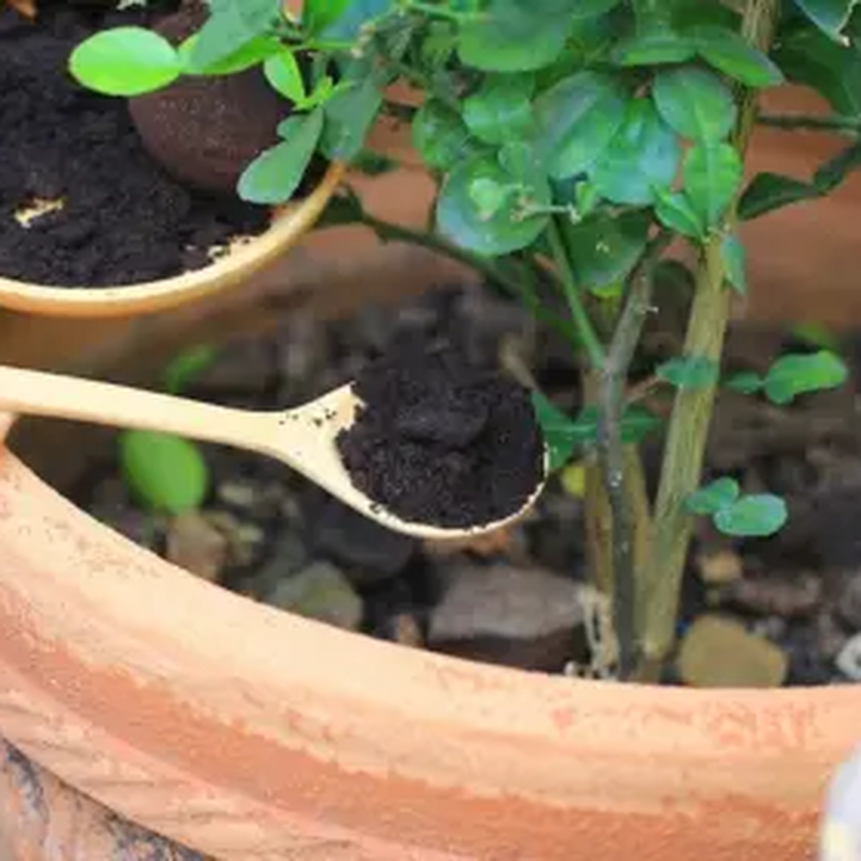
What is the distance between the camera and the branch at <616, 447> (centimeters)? 70.6cm
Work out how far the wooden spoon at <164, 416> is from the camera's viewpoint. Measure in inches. 27.5in
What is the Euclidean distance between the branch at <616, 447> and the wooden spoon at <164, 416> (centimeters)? 11.6cm
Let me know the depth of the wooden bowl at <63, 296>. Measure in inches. 28.2in
